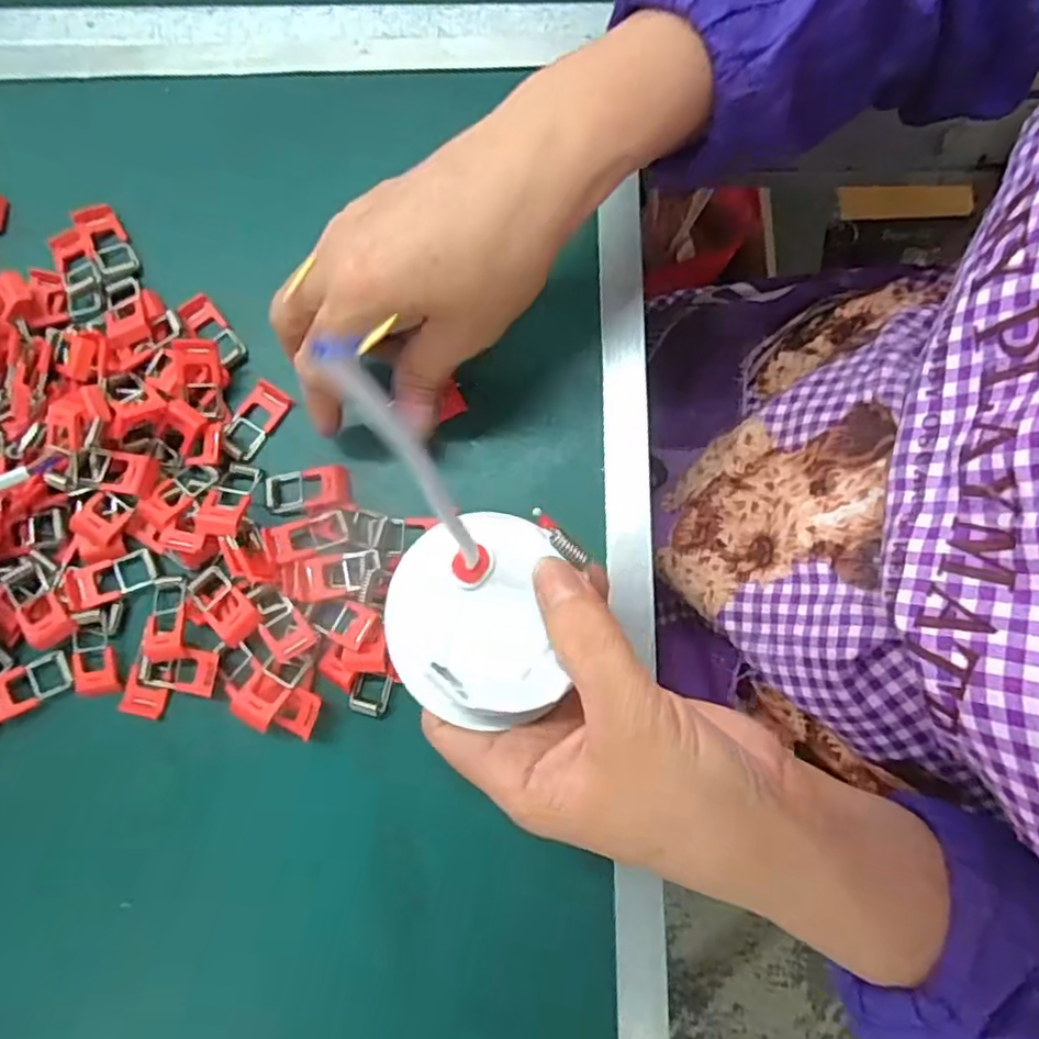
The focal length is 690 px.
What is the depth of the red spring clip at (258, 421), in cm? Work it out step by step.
Edge pixels: (279, 389), (229, 455)
Actual span ≈ 3.8 cm
Span in pixels = √((279 - 229)² + (455 - 389)²) = 83 px
Depth = focal length × actual span / span in pixels = 690 × 3.8 / 83 = 31.6 cm
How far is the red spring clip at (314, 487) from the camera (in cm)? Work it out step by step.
Edge pixels: (264, 499), (350, 484)
Actual span ≈ 3.9 cm
Span in pixels = √((350 - 264)² + (499 - 484)²) = 87 px
Depth = focal length × actual span / span in pixels = 690 × 3.9 / 87 = 30.9 cm
